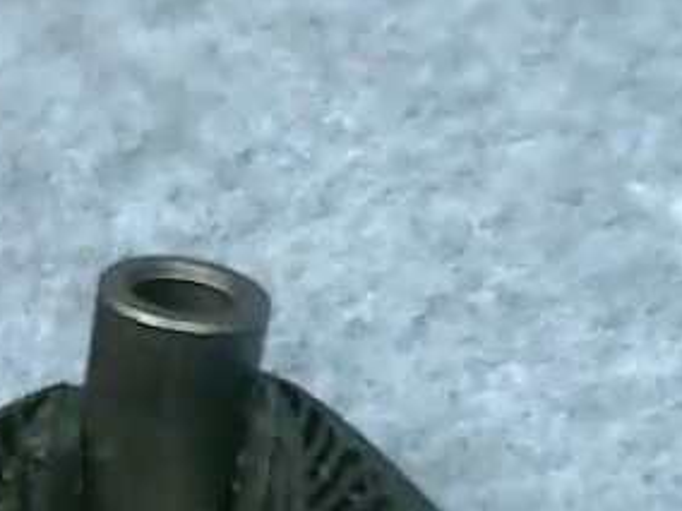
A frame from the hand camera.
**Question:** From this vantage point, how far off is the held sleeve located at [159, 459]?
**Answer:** Around 11.0 centimeters

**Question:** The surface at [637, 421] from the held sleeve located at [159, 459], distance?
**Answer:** Around 6.9 centimeters

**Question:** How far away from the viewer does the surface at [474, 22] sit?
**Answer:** Around 14.8 centimeters

